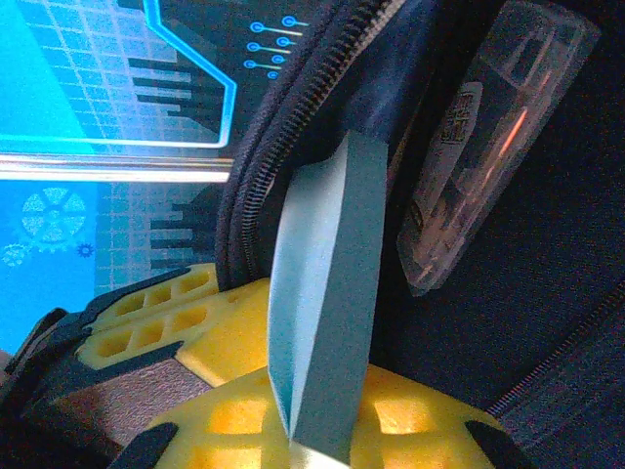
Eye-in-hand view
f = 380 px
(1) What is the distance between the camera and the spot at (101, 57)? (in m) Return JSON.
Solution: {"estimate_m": 0.522}
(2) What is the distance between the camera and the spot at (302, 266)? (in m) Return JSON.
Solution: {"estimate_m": 0.083}
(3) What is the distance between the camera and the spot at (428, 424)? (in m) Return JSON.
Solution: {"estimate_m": 0.067}
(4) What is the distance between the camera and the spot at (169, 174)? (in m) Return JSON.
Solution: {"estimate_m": 0.824}
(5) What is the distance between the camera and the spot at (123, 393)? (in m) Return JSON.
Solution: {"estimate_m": 0.101}
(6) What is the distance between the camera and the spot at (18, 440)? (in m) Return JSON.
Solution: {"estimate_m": 0.099}
